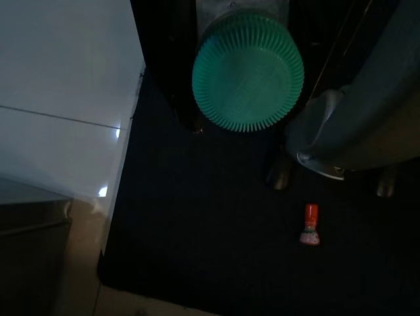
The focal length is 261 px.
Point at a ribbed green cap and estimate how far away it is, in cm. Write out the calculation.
Pixel: (248, 72)
Endpoints: (222, 126), (275, 19)
Apparent size = √((275 - 222)² + (126 - 19)²) = 119 px
True size ≈ 3.1 cm
Distance = focal length · true size / apparent size = 261 · 3.1 / 119 = 6.8 cm
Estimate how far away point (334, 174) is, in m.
0.516
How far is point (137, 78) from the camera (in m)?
0.616
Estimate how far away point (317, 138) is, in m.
0.266
